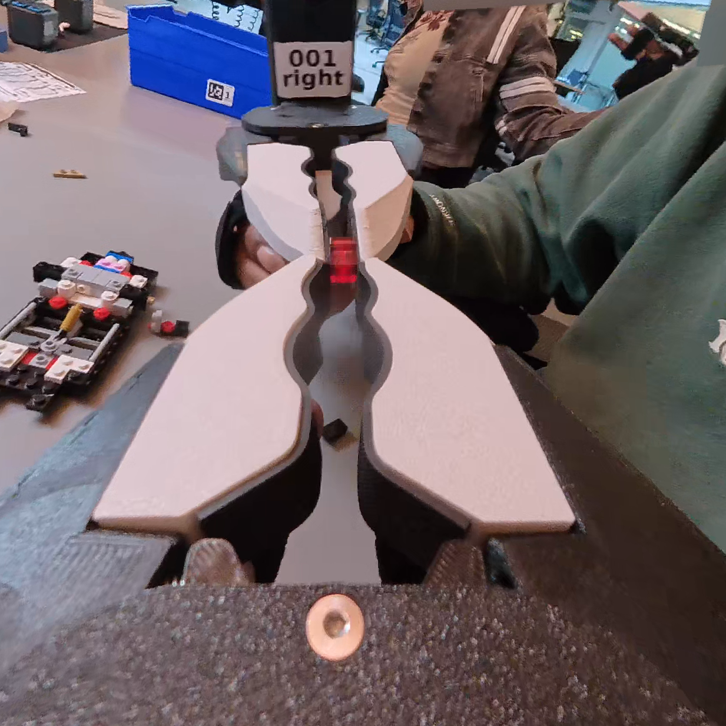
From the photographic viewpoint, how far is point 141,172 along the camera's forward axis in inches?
17.08

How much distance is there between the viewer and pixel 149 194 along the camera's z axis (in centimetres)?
40.7

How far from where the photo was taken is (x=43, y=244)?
310 mm

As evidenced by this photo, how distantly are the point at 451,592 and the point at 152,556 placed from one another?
3.6cm

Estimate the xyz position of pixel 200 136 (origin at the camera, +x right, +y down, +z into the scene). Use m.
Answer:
(-0.209, -0.292, 0.562)

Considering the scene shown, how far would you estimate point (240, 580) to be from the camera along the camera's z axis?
0.06m

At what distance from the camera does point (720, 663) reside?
0.06 m

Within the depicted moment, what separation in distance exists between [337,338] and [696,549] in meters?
0.29

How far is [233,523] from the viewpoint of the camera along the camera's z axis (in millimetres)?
68

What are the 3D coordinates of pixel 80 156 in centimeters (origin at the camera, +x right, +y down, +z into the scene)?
(-27.0, -19.9, 41.7)

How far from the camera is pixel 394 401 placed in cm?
8.3

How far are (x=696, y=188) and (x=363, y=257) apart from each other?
0.730 feet

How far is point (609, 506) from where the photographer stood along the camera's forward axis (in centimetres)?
7.0

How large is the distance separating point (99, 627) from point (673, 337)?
27.9 cm

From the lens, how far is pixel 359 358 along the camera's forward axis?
33.7 cm

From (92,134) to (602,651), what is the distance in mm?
580

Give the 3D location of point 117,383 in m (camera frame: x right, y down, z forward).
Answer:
(-0.132, 0.009, 0.251)
